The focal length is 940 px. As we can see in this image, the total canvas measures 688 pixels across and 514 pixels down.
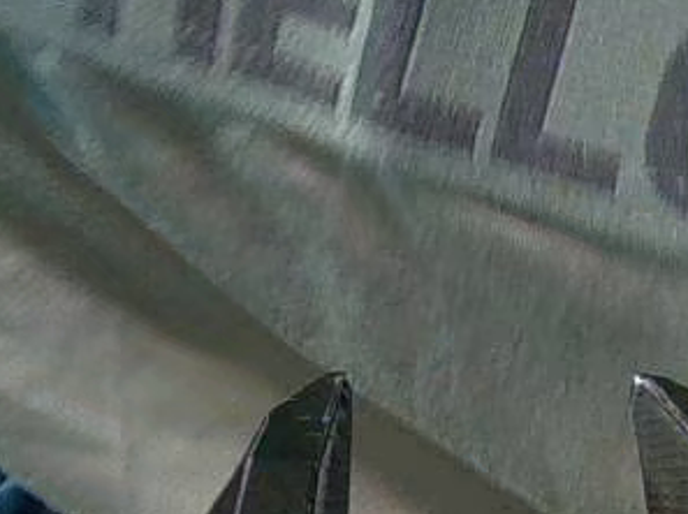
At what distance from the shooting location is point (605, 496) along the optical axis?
113mm

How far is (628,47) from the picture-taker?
108 millimetres

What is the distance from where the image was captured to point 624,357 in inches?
4.69

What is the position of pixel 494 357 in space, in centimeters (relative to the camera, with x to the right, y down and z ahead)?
(2.0, 1.3, 12.3)

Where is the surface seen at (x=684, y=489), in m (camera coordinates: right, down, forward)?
(0.033, 0.023, 0.088)

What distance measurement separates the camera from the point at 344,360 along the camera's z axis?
0.409ft

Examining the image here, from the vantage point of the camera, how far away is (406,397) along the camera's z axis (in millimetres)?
125

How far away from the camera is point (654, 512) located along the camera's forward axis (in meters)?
0.097

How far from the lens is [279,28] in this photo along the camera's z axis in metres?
0.113

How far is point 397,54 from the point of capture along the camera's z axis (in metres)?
0.111

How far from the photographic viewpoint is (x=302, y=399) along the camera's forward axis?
0.098 metres
